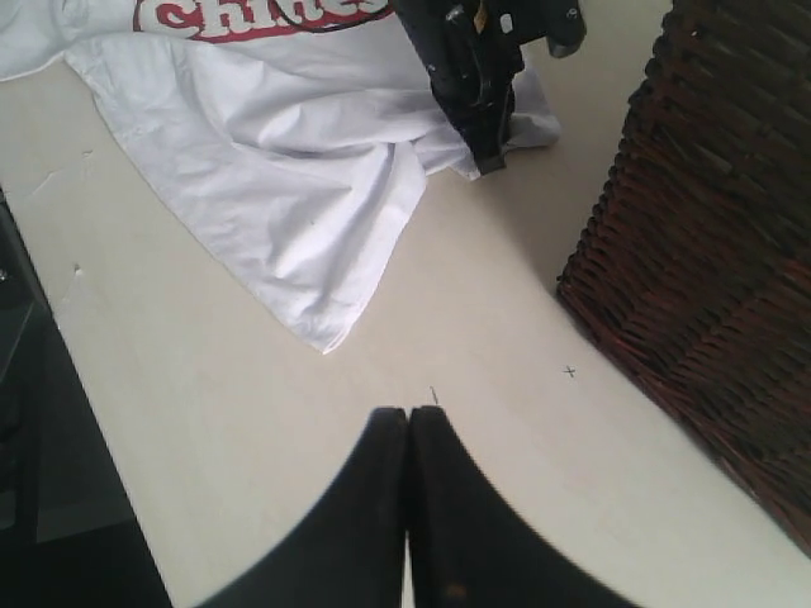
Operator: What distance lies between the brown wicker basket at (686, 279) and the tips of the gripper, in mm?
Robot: 291 mm
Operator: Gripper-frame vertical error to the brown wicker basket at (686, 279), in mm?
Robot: down 52 mm
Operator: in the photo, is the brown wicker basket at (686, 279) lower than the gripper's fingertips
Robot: no
